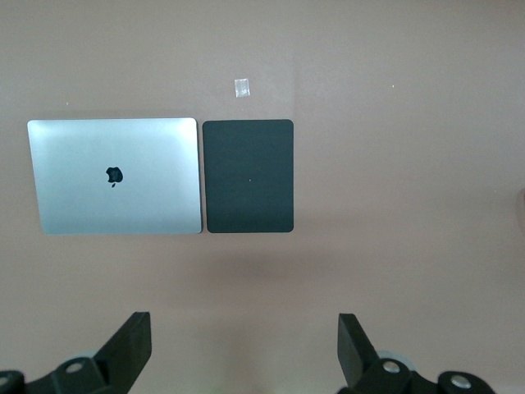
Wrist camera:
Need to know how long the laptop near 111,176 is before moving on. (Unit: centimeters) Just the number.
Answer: 30.8
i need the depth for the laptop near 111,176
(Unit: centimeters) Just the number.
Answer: 58.3
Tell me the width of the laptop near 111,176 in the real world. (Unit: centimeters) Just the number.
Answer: 21.2
